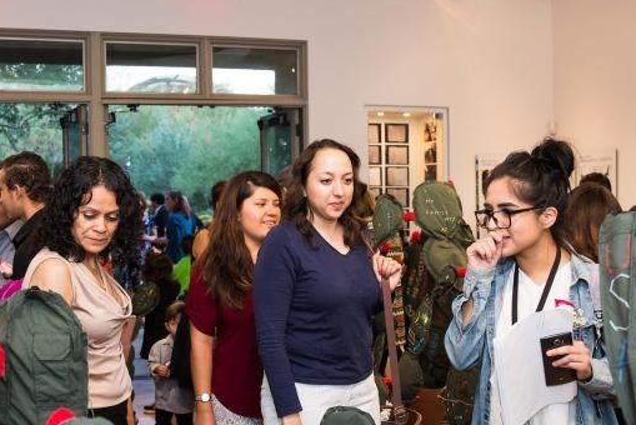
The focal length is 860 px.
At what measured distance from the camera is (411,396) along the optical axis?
294 cm

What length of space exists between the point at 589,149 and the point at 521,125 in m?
0.73

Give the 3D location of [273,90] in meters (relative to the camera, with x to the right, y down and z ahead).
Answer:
(-0.43, -1.15, 8.13)

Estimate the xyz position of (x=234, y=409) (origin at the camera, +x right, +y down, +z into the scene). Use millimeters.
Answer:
(-256, 601, 2585)

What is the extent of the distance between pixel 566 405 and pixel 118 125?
6.65m

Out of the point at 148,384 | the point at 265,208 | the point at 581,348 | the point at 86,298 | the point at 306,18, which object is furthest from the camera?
the point at 306,18

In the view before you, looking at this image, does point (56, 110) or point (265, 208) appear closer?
point (265, 208)

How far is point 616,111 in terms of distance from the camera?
321 inches

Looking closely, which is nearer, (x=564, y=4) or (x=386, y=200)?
(x=386, y=200)

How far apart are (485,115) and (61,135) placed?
4127mm

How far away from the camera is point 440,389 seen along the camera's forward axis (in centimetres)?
359

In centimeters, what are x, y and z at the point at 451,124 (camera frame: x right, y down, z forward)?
(132, -86, 852)

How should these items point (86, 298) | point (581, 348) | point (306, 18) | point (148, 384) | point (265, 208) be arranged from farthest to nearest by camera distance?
1. point (306, 18)
2. point (148, 384)
3. point (265, 208)
4. point (86, 298)
5. point (581, 348)

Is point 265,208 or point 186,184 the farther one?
point 186,184

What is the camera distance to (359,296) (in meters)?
2.31

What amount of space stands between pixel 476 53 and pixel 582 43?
103 cm

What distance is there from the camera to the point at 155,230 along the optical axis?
8.76 metres

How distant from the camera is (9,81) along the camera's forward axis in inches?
291

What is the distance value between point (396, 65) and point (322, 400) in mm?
6429

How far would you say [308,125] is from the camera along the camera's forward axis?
8032mm

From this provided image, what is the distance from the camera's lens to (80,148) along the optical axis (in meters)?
7.64

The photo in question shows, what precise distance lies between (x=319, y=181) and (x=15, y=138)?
605 cm

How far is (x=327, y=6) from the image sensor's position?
26.7 ft
